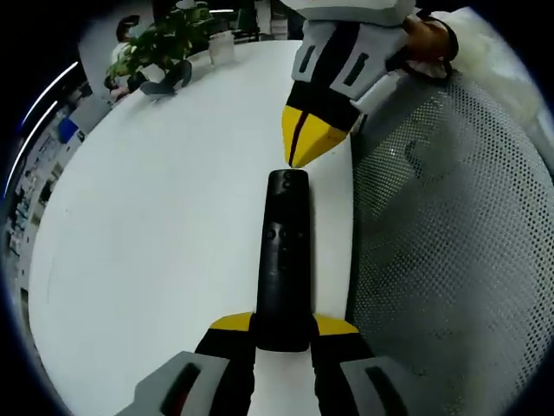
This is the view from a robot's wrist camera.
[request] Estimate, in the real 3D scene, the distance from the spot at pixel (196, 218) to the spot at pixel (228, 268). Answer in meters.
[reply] 0.062 meters
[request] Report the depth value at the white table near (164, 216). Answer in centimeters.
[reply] 16.7 centimeters
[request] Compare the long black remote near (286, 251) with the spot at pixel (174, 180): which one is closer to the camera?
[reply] the long black remote near (286, 251)
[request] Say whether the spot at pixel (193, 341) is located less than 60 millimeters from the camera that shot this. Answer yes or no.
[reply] no
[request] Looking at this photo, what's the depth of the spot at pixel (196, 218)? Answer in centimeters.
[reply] 16.4 centimeters
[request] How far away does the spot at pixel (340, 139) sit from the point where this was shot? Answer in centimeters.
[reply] 11.8 centimeters
